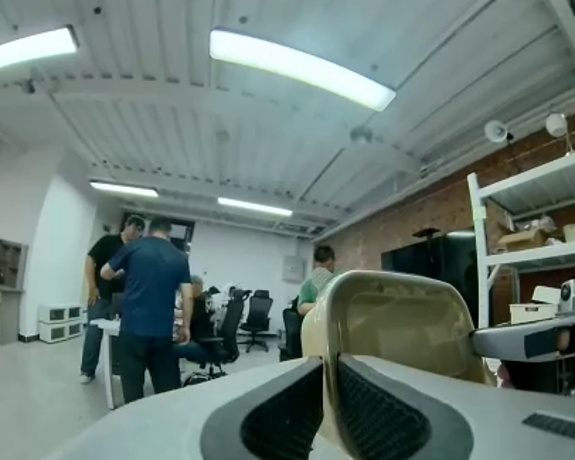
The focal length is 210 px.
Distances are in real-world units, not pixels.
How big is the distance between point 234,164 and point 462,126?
2.917 m

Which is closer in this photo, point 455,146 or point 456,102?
point 456,102

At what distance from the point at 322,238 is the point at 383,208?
1.960 meters

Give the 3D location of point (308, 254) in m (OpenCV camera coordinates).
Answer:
(0.510, 0.603, 5.337)

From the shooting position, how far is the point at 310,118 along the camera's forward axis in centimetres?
198.5

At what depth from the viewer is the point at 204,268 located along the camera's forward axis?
4.796 m

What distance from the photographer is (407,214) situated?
8.155ft

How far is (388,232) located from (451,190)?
1.071 meters

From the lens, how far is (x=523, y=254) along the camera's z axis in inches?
26.95

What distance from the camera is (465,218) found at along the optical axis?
1.653m

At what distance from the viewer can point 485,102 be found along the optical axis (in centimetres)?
130.0

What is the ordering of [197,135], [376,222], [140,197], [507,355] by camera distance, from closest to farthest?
[507,355]
[197,135]
[376,222]
[140,197]

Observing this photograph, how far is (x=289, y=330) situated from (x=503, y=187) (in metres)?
2.393

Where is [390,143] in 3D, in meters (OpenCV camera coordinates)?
(1.137, -1.018, 2.207)

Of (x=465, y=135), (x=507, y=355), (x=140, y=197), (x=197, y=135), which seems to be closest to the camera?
(x=507, y=355)

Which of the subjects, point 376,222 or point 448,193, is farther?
point 376,222

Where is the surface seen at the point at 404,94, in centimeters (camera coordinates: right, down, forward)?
(96.3, -122.0, 155.0)

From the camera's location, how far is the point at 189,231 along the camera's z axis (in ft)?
16.068

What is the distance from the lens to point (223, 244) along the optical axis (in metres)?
4.988

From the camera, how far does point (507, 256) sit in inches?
30.32

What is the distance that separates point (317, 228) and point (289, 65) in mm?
3961

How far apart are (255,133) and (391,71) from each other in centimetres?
156.8

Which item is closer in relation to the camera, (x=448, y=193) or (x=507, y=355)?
(x=507, y=355)
